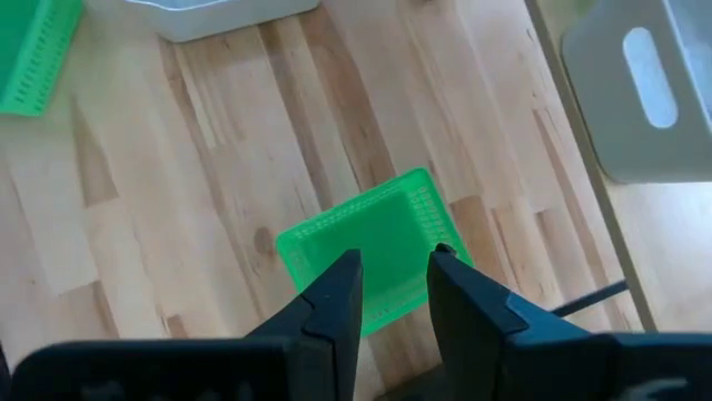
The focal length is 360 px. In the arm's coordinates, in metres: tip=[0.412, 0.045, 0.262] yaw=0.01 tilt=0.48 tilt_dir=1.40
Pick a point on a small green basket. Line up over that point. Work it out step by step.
Small green basket: pixel (392, 223)
Spot straight below the gripper: (347, 248)
Gap right in the picture ≈ 0.047 m
Gap up in the picture ≈ 0.027 m
Picture right, in the arm's axes = (cos(yaw), sin(yaw)) = (cos(0.01), sin(0.01)) = (1.000, 0.010)
Picture up, in the arm's axes = (-sin(yaw), cos(yaw)) = (-0.010, 1.000)
Move = gap right * picture right + gap up * picture up = 0.047 * (1.000, 0.010) + 0.027 * (-0.010, 1.000) = (0.047, 0.027) m
Target = tip + move = (0.412, 0.045) + (0.047, 0.027) = (0.459, 0.072) m
Distance to move = sqrt(0.047^2 + 0.027^2) = 0.054 m
Lined up before moving (within 0.02 m)? 0.054 >= 0.02, so no
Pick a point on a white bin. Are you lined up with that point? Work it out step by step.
White bin: pixel (636, 50)
Spot straight below the gripper: (347, 248)
Gap right in the picture ≈ 0.157 m
Gap up in the picture ≈ 0.117 m
Picture right, in the arm's axes = (cos(yaw), sin(yaw)) = (cos(0.01), sin(0.01)) = (1.000, 0.010)
Picture up, in the arm's axes = (-sin(yaw), cos(yaw)) = (-0.010, 1.000)
Move = gap right * picture right + gap up * picture up = 0.157 * (1.000, 0.010) + 0.117 * (-0.010, 1.000) = (0.156, 0.119) m
Target = tip + move = (0.412, 0.045) + (0.156, 0.119) = (0.568, 0.164) m
Distance to move = sqrt(0.156^2 + 0.119^2) = 0.196 m
Lined up (within 0.02 m)? 0.196 >= 0.02, so no
